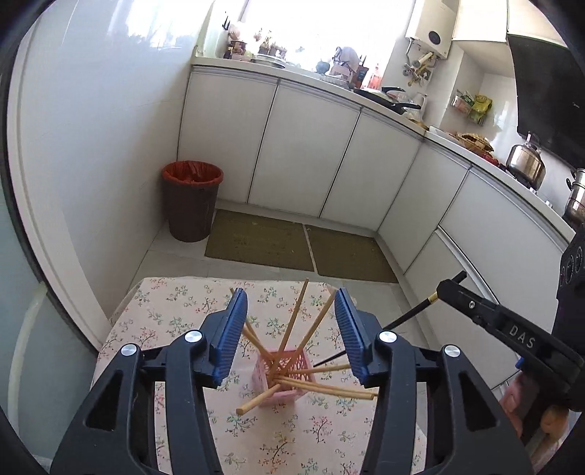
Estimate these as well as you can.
Input: The floral tablecloth near (176,314) vs the surface at (132,132): is the first one nearer the camera? (Y/N)
Output: Y
Input: The surface at (417,230) vs the brown bin near (192,201): is the first one nearer the camera? (Y/N)
Output: N
Input: The surface at (264,367) vs the surface at (296,222): is the first one nearer the camera? (Y/N)
Output: Y
Input: The surface at (329,88) vs the surface at (297,170): is the first one nearer the camera? (Y/N)
Output: Y
Input: How distant is the brown bin near (192,201) from the surface at (297,170)?
Output: approximately 53 cm
Input: Where along the depth axis is the surface at (288,53), counting from the camera?
Output: approximately 115 cm
